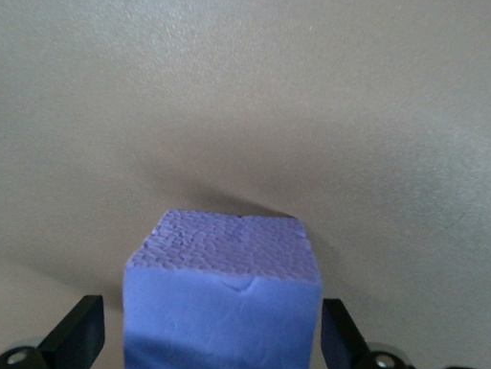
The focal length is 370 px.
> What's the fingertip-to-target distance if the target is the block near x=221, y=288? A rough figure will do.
6 cm
